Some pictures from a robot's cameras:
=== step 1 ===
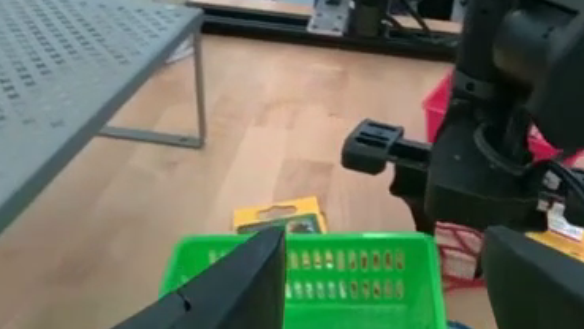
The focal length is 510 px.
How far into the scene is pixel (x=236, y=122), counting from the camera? 21.6in
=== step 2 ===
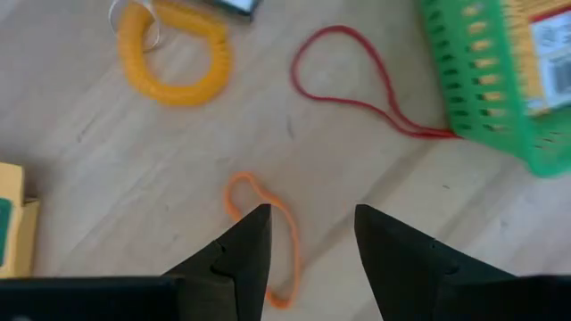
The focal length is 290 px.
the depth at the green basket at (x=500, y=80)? 4.3in
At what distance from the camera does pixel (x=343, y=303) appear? 6.5in
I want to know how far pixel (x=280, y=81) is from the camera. 5.8in
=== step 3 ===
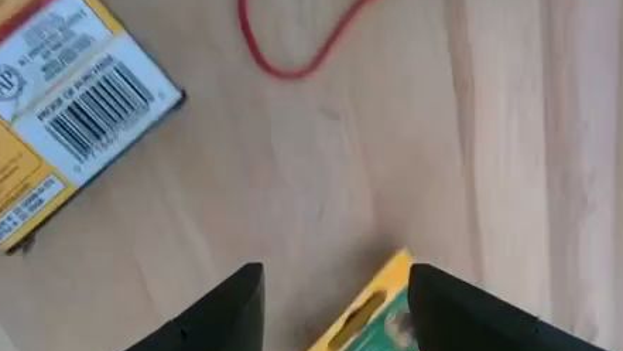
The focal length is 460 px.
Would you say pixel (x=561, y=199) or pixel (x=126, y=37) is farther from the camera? pixel (x=561, y=199)
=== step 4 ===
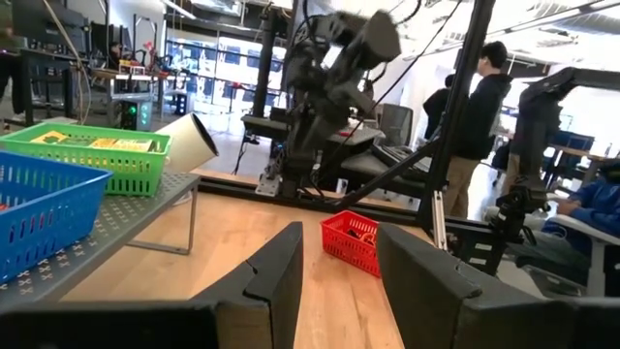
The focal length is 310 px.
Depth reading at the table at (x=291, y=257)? 3.0in
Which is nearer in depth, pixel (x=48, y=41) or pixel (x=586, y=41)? pixel (x=48, y=41)
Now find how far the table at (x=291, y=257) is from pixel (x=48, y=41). 189.8in
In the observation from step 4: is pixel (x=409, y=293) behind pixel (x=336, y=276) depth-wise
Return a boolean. false
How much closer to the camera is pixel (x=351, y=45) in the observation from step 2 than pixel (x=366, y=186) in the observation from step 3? 1.6in
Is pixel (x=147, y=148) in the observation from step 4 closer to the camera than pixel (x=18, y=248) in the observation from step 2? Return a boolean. false
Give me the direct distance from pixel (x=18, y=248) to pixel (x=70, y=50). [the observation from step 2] 3.8in
